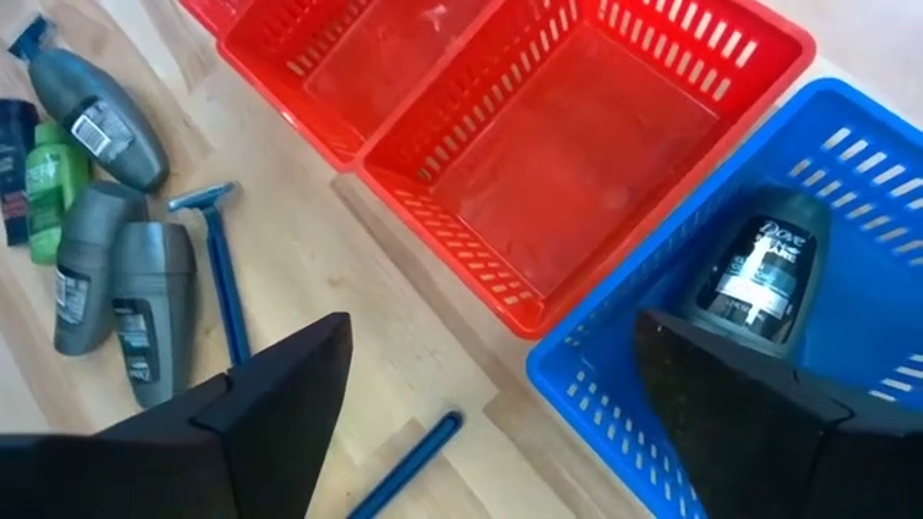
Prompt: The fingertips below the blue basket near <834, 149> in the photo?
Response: Yes

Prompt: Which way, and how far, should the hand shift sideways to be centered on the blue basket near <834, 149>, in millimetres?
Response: Right: 130 millimetres

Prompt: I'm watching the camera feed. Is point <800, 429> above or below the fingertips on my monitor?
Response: Below

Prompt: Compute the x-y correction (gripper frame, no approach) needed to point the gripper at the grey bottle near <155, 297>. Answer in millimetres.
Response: Left: 180 millimetres, down: 57 millimetres

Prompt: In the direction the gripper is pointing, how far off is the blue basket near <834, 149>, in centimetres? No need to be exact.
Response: Approximately 8 centimetres

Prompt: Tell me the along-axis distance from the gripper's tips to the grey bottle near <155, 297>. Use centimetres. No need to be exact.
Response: Approximately 14 centimetres

